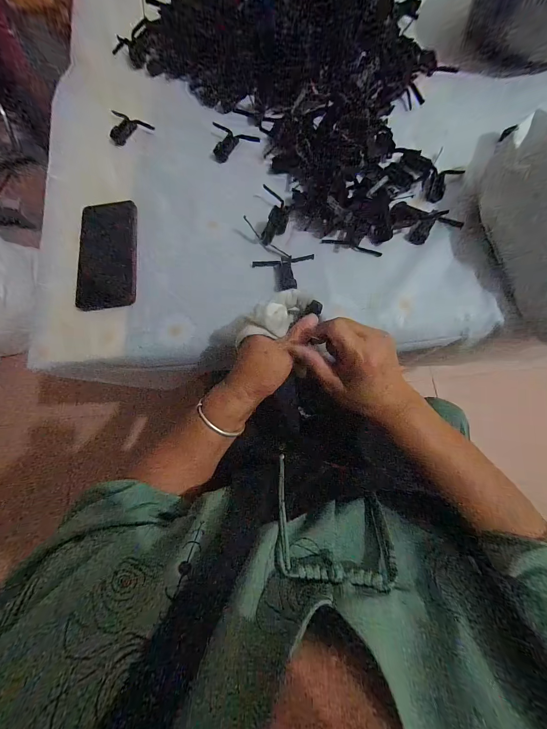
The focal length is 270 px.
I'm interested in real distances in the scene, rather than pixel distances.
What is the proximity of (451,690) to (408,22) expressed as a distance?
85.4 centimetres

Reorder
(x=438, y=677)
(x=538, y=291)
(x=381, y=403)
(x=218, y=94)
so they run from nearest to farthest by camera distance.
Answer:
(x=438, y=677), (x=381, y=403), (x=538, y=291), (x=218, y=94)

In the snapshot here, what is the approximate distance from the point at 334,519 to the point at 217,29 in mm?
712

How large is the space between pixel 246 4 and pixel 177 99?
6.39 inches

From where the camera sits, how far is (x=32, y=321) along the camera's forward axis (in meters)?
0.85

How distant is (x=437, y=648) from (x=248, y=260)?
40.1 cm

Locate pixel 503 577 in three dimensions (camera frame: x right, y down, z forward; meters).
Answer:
(0.167, 0.155, 0.194)

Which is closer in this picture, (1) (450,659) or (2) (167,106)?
(1) (450,659)

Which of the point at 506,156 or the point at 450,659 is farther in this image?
the point at 506,156

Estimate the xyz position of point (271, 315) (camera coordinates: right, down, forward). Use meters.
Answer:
(-0.002, -0.048, 0.257)

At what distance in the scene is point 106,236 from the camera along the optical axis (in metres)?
0.38

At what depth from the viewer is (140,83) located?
0.46 m

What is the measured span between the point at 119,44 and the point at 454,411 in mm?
877

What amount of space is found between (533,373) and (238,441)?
0.80 meters

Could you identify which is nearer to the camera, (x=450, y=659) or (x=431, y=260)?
(x=450, y=659)

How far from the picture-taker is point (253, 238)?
377 millimetres

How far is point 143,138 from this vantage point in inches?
17.12

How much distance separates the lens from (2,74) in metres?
0.94

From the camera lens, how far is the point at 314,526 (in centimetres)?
23.1

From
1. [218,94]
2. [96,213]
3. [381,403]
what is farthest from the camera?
[218,94]

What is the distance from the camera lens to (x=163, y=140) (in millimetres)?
436

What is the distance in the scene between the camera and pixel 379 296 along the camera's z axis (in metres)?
0.35

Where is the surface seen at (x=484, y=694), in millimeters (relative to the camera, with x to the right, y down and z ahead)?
(108, 169, 136)
